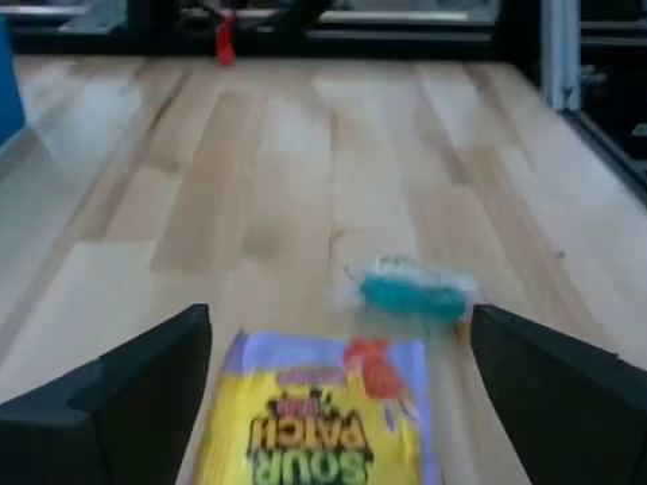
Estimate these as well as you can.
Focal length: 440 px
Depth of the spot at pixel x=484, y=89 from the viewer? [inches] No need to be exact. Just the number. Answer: 16
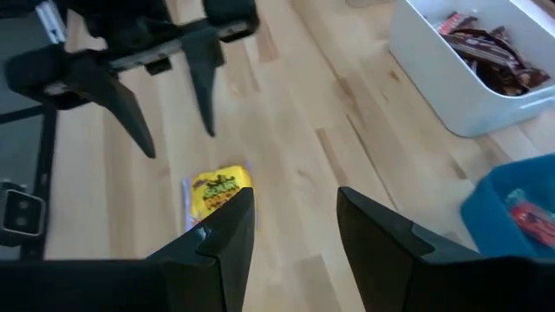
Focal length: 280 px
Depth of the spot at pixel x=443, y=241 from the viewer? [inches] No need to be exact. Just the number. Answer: 3
